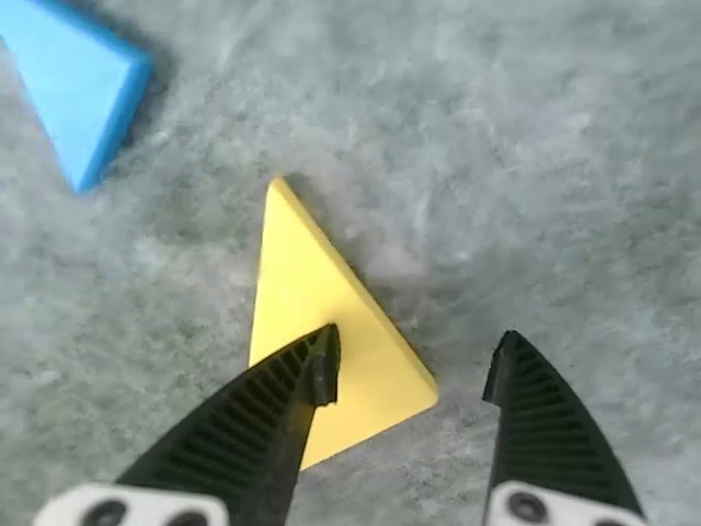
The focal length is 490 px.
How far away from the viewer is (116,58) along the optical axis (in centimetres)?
8.7

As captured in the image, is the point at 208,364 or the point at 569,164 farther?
the point at 208,364

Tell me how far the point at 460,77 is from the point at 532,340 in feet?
0.205

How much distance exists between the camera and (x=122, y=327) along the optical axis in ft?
0.400

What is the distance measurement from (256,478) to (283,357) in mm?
29

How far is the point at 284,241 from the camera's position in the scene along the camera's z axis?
10.6 cm

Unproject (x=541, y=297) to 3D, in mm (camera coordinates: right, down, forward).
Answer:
(41, 8, 111)

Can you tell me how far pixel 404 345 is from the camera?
119 millimetres

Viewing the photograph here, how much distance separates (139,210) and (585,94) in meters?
0.093

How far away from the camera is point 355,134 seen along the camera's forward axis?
97 mm

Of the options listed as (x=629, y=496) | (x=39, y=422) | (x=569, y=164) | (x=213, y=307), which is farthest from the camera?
(x=39, y=422)

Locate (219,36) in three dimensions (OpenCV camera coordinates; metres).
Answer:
(-0.026, -0.041, 0.091)

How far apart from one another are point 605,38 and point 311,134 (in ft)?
0.182

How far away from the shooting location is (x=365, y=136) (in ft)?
0.318

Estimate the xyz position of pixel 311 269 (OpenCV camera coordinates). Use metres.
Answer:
(-0.011, 0.001, 0.109)

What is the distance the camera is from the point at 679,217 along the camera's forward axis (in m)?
0.101

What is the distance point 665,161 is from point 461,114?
0.041m

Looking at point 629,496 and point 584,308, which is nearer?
point 629,496

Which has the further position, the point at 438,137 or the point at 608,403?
the point at 608,403

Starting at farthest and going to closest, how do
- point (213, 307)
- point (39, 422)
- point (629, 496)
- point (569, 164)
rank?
point (39, 422) > point (213, 307) > point (569, 164) > point (629, 496)

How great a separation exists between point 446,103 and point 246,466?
7.4 cm

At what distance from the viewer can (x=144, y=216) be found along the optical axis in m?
0.108

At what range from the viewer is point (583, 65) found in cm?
8.9
